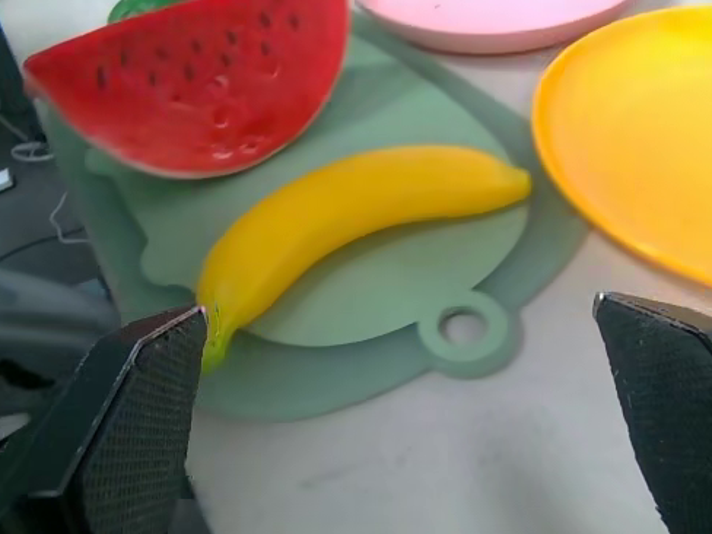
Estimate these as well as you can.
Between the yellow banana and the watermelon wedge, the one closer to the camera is the yellow banana.
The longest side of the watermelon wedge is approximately 140 millimetres.
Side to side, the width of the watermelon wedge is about 78 millimetres.
